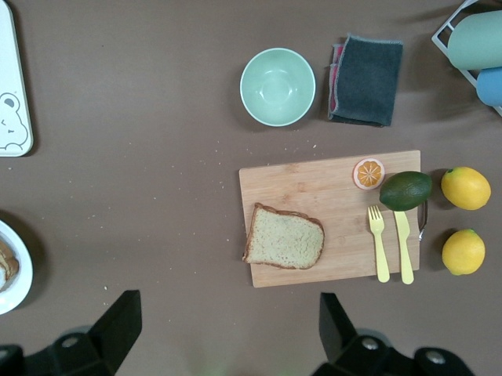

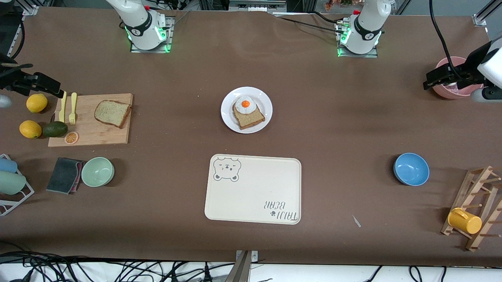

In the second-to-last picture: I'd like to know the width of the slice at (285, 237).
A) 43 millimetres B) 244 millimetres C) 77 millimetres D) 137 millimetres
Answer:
D
